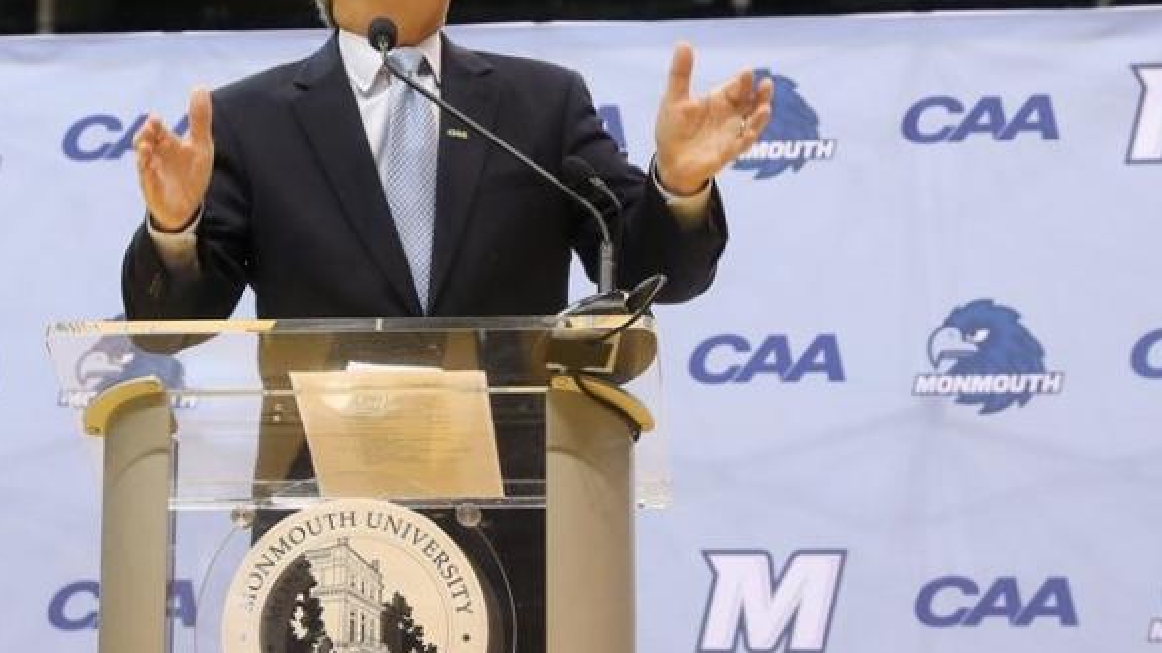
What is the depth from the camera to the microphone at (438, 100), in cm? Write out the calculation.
Opposite edges: (377, 19), (621, 295)
Physical size across the line of sight ≈ 34.8 cm
Size in the image = √((621 - 377)² + (295 - 19)²) = 368 px
Focal length ≈ 2310 px
Depth = focal length × physical size / size in the image = 2310 × 34.8 / 368 = 218.4 cm
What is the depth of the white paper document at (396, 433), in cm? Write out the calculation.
Opposite edges: (303, 433), (495, 433)
Physical size across the line of sight ≈ 15.9 cm
Size in the image = 495 - 303 = 192 px
Depth = focal length × physical size / size in the image = 2310 × 15.9 / 192 = 191.3 cm
